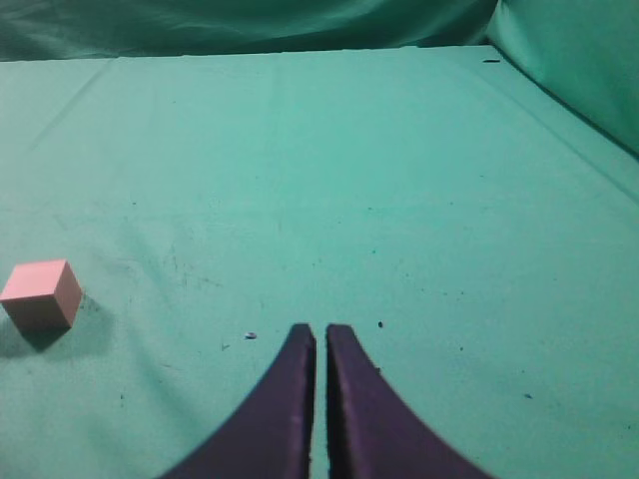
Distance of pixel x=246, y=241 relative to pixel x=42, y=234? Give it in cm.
Roughly 14.2 cm in a straight line.
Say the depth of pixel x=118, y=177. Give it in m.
Roughly 0.387 m.
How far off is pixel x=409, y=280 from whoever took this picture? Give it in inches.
About 11.8 in.
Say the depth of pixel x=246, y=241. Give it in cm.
It's about 32.5 cm away.
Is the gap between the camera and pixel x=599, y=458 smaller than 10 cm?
No.
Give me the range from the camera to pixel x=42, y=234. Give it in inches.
About 13.3 in from the camera.
